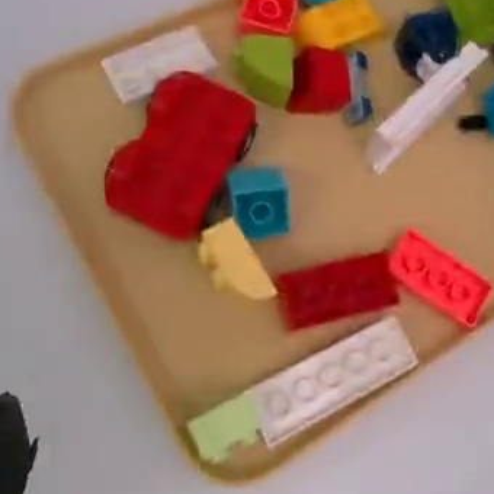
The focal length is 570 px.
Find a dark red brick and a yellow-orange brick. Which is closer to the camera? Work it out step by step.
Dark red brick: pixel (337, 291), depth: about 31.7 cm
Yellow-orange brick: pixel (339, 21), depth: about 37.1 cm
Comparison: 31.7 < 37.1
Closer to the camera: dark red brick
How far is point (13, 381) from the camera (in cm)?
29.5
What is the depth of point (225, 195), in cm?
32.5
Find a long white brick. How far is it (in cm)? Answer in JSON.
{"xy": [334, 379], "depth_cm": 31.3}
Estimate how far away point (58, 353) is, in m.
0.303
